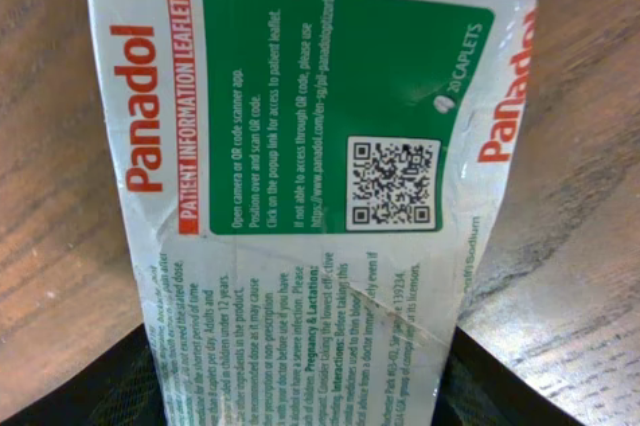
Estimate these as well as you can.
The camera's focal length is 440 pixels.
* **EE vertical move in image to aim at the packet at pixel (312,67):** up
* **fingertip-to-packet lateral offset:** right by 2 millimeters
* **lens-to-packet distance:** 56 millimeters
